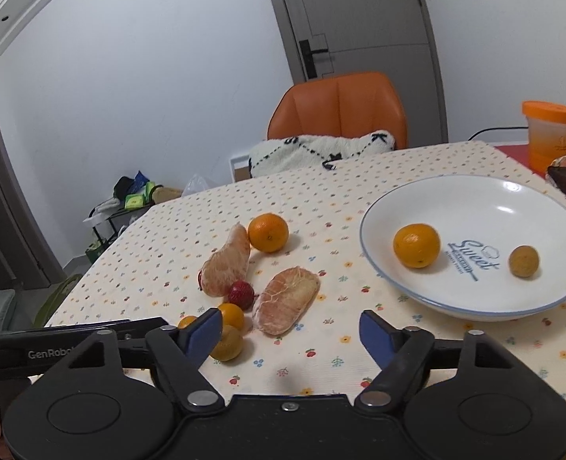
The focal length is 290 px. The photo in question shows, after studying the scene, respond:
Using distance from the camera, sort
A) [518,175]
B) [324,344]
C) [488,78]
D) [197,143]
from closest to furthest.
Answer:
[324,344] < [518,175] < [488,78] < [197,143]

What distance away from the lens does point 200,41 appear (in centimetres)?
146.3

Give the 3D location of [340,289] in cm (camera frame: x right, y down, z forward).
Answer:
(4.9, 5.0, 24.2)

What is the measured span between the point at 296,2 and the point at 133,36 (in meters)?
1.043

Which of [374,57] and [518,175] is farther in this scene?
[374,57]

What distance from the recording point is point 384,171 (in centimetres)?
45.1

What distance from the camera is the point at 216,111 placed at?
1677 mm

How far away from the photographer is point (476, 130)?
3.984 feet

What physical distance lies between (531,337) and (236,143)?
180.3 cm

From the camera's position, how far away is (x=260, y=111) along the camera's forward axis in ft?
5.472

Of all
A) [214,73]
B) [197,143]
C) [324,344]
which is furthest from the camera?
[197,143]

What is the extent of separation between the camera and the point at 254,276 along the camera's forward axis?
0.291 meters

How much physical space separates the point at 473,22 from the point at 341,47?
0.770m

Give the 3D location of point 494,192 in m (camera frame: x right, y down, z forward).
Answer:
(0.223, -0.043, 0.253)

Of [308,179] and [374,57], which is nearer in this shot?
[308,179]

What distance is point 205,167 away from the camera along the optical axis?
1854 millimetres

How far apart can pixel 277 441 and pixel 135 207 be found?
199.1 cm

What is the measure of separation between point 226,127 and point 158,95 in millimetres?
509

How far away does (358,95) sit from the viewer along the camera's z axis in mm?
875

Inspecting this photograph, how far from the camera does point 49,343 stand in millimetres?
107

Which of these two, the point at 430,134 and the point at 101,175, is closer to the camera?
the point at 430,134

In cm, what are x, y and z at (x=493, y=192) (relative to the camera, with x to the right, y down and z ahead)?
(22.3, -4.3, 25.4)

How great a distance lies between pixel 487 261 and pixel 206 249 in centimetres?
31.5
